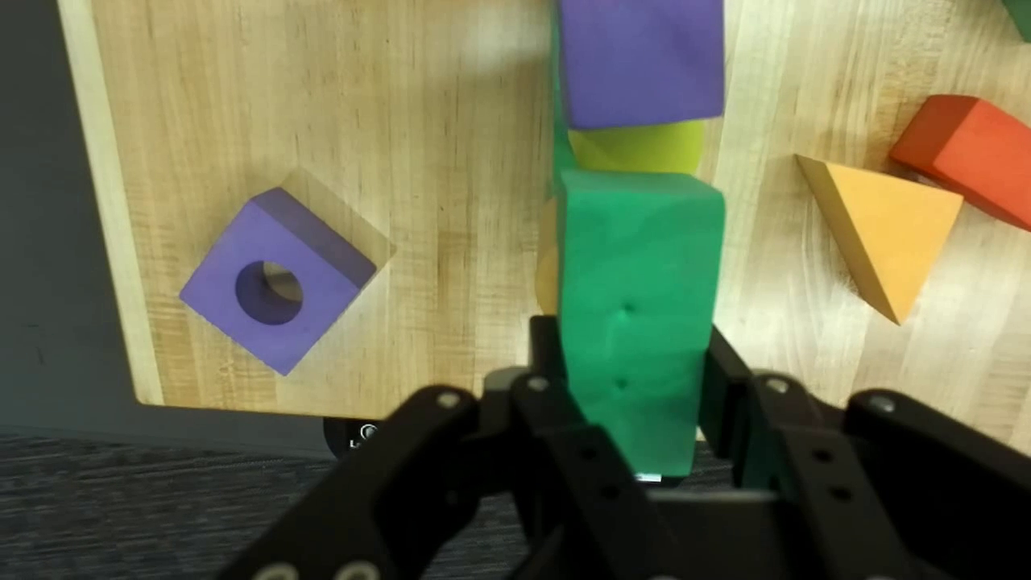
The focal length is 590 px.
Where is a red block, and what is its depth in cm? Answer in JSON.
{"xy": [964, 142], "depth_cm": 28.3}
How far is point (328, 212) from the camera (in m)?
0.35
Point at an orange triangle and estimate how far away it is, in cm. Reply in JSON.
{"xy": [889, 214], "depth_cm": 29.7}
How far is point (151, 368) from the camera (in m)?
0.39
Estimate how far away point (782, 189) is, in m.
0.33
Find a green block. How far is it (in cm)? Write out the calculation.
Pixel: (639, 218)
Edge pixels: (560, 320), (710, 326)
Size in pixels = sqrt((710 - 560)^2 + (326 - 320)^2) = 150 px
Actual size ≈ 3.7 cm
Depth = focal length * actual size / size in pixels = 590 * 3.7 / 150 = 14.6 cm
